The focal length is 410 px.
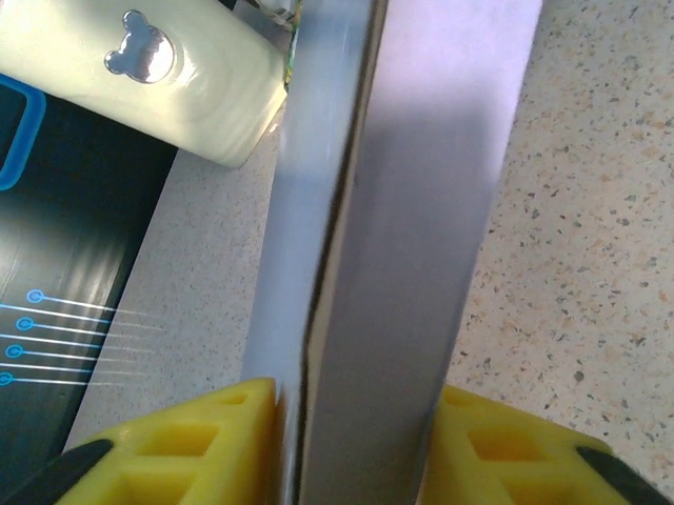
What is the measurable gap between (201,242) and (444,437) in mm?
382

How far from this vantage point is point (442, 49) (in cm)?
5.4

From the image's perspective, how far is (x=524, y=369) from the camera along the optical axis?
0.560 ft

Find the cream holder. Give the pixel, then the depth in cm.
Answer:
[138, 75], 30.5 cm

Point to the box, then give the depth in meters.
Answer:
[411, 230], 0.059 meters

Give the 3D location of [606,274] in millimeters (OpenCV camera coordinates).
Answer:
(105, 9, 159)

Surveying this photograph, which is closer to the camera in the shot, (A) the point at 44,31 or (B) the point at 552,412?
(B) the point at 552,412

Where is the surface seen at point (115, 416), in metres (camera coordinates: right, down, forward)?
(-0.246, 0.182, 0.450)

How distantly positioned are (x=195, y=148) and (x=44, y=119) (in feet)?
0.790

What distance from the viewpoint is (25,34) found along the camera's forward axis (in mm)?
262

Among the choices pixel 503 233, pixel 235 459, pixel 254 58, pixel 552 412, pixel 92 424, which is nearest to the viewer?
pixel 235 459

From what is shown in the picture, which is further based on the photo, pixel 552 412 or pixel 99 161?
pixel 99 161

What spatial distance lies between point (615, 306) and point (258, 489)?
5.76 inches

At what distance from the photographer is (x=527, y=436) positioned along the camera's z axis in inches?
2.62

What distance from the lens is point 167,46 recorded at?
30.3 cm

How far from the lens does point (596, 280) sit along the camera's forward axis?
161 millimetres

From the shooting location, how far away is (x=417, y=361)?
0.213 feet

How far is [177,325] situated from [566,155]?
0.359 m

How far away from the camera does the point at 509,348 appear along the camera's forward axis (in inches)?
6.98
